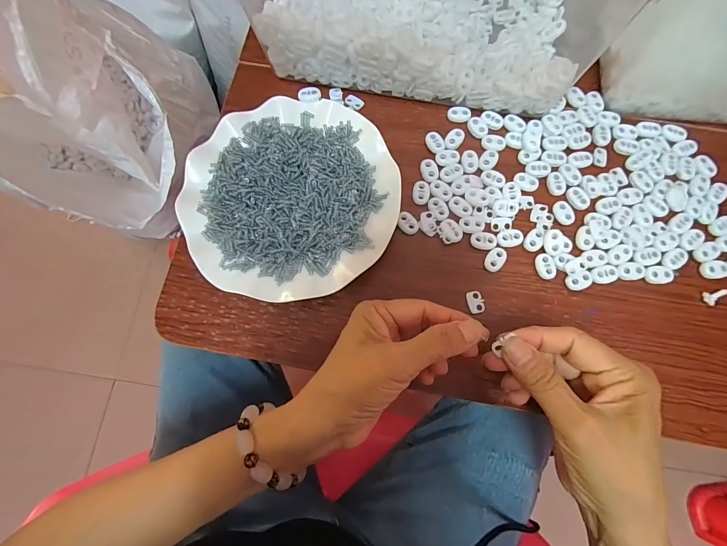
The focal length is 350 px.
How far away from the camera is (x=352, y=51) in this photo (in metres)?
0.306

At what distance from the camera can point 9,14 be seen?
37.6cm

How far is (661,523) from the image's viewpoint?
0.187m

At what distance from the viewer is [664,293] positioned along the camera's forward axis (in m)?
0.294

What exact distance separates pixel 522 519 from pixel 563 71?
420mm

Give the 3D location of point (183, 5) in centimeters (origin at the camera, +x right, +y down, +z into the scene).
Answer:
(-34.5, -51.3, 66.3)

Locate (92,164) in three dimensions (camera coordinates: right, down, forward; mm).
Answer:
(-461, -184, 588)

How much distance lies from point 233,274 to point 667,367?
360mm

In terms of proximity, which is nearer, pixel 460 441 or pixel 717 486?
pixel 460 441

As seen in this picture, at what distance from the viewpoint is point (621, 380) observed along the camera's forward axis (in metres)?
0.205

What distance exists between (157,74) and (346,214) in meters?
0.349

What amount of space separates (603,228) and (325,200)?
0.245 m

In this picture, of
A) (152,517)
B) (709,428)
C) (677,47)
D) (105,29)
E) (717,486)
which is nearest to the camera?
(152,517)

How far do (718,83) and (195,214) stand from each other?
484 mm

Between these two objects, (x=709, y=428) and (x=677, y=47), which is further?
(x=677, y=47)

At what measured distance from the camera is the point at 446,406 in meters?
0.403

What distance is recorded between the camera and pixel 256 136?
1.041ft

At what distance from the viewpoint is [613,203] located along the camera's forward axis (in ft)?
1.017

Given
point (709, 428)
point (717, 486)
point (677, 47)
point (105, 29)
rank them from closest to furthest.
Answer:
point (709, 428)
point (677, 47)
point (105, 29)
point (717, 486)

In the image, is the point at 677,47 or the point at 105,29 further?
the point at 105,29

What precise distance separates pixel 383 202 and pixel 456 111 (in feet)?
0.412

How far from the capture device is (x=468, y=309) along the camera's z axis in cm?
29.3

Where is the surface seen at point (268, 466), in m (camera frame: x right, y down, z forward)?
(-0.058, 0.118, 0.211)
